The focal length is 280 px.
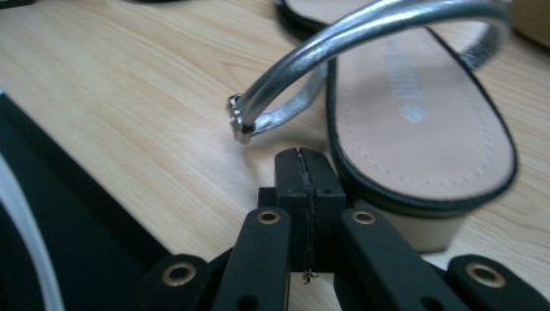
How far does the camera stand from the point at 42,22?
226 millimetres

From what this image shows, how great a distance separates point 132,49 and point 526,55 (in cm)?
24.9

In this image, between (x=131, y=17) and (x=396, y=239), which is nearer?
(x=396, y=239)

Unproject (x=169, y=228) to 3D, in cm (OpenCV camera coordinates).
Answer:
(-4.6, 3.2, 12.3)

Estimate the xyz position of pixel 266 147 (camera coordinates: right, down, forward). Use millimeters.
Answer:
(-4, -4, 143)

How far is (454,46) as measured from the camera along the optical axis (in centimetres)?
17.4

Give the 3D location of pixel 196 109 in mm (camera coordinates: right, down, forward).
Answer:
(-44, -26, 160)

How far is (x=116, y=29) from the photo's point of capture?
0.211 m

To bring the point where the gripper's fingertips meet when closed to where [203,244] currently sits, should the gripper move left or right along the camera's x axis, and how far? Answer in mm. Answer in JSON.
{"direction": "left", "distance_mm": 39}

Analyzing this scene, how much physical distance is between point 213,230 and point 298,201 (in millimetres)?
60

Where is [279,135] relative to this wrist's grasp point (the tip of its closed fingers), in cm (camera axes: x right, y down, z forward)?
(-0.6, -1.7, 3.4)

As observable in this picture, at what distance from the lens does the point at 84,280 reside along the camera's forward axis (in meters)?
0.117

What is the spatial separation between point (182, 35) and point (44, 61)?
98 mm

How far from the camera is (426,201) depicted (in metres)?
0.087

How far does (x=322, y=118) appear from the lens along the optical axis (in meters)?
0.150

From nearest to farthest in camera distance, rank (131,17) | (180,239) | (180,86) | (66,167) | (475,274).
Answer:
(475,274), (180,239), (66,167), (180,86), (131,17)

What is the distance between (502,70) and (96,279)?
23.3 centimetres

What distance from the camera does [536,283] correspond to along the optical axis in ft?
0.340

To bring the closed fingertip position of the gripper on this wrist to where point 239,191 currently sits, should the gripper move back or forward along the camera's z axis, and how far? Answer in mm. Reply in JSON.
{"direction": "forward", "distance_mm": 19}

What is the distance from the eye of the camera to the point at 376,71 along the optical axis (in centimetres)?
12.3

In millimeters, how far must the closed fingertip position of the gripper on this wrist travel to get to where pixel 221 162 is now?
45

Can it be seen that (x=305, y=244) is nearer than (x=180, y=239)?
Yes

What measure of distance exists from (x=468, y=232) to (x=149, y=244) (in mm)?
134

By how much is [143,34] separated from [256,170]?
0.482 ft

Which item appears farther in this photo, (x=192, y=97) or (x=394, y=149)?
(x=192, y=97)

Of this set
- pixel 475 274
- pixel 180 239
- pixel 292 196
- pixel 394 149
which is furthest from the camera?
pixel 180 239

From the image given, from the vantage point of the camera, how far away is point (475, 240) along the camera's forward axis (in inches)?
4.44
